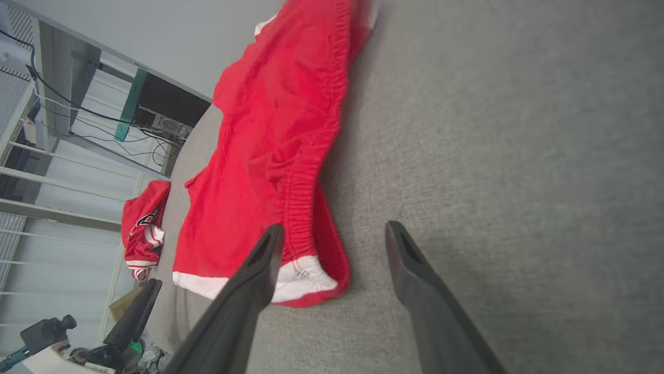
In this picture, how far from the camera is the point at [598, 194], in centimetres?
8.5
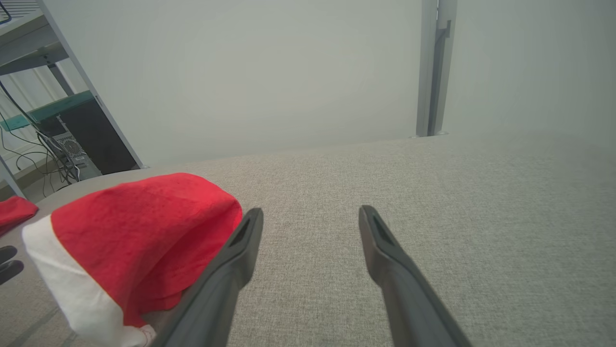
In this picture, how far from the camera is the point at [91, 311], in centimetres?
12.8
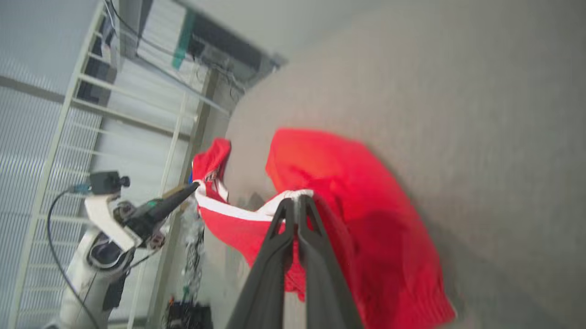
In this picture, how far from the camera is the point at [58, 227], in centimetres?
134.8
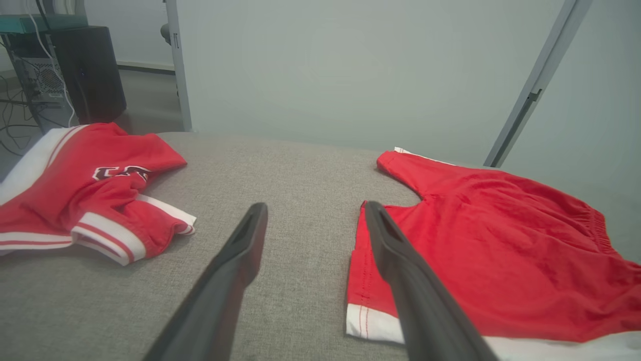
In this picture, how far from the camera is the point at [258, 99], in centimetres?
68.3
